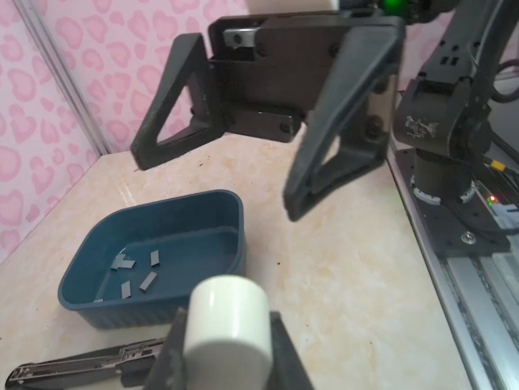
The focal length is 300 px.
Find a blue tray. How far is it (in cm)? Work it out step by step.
Pixel: (193, 225)
Edges: (141, 205), (164, 323)
Size in the image = sqrt((164 - 141)^2 + (323 - 205)^2) = 120 px
Actual size: about 17.5 cm
Depth = focal length * actual size / size in the image = 300 * 17.5 / 120 = 43.8 cm
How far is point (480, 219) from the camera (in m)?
0.357
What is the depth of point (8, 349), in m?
0.415
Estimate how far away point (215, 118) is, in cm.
20.2
